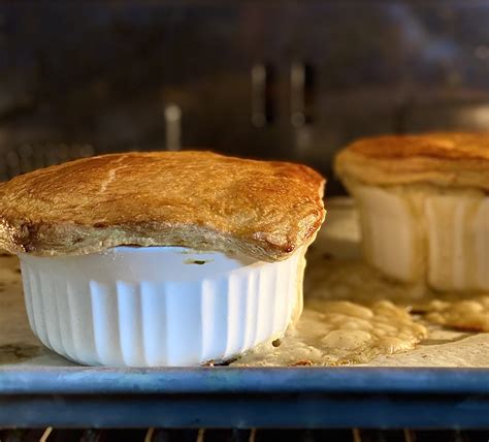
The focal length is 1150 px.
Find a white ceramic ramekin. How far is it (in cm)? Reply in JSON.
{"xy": [158, 305], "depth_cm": 49.8}
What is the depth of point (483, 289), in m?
0.586
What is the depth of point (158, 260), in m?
0.492
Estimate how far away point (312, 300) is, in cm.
58.0
